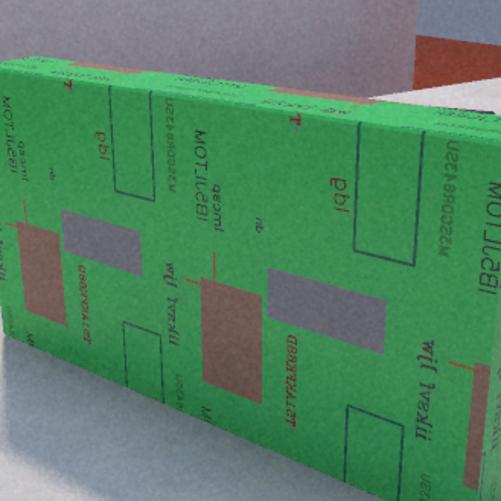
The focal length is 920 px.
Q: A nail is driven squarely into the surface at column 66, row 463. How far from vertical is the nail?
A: 0°
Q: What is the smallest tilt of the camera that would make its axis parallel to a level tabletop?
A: 20°
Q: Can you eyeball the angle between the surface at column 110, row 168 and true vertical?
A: 0°
